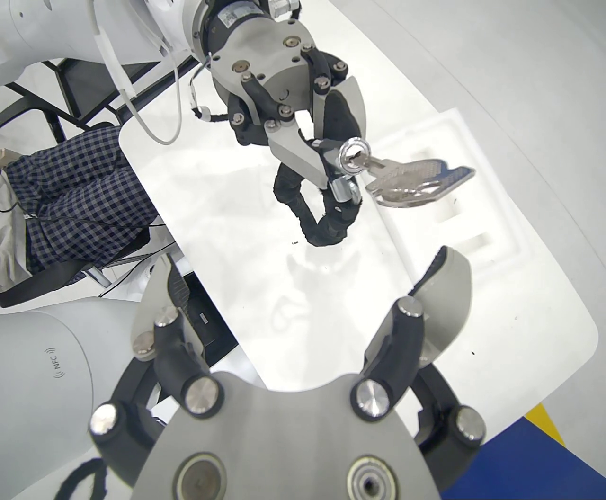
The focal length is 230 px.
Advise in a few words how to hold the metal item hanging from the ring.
Grip it firmly by its flat side.
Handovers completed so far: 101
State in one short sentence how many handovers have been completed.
So far, 101 handovers have been completed.
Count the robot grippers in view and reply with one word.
Two
The foam tray located at (455, 137) closer than point (336, 150)? Answer yes or no.
No.
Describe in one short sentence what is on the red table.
The table is white, not red, and a white tray lies on it.
